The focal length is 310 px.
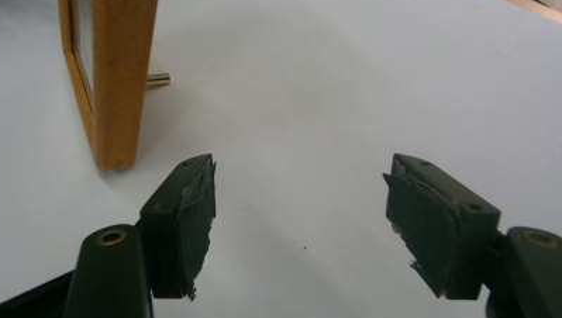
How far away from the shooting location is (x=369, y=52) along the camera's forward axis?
256 mm

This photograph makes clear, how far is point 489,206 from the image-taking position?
2.72 inches

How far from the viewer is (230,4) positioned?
0.928 feet

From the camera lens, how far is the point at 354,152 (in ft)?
0.669

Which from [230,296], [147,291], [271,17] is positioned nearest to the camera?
[147,291]

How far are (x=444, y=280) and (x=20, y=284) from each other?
19.7cm

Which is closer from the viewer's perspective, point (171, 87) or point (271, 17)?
point (171, 87)

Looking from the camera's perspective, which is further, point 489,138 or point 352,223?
point 489,138

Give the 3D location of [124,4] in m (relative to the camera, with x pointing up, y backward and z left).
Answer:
(0.061, -0.120, 0.062)

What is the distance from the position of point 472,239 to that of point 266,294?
11.5 centimetres

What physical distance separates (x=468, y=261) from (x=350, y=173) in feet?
0.415

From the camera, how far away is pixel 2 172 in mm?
188

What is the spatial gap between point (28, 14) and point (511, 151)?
404 millimetres

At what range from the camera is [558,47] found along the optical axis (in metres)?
0.266

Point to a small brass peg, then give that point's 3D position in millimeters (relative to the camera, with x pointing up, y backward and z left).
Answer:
[157, 79], at (60, -228, 93)

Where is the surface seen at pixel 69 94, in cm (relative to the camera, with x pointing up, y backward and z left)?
(4.7, -22.2, 15.6)

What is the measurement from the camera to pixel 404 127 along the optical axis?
0.216 meters

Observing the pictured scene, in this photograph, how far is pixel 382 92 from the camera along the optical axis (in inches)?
9.17
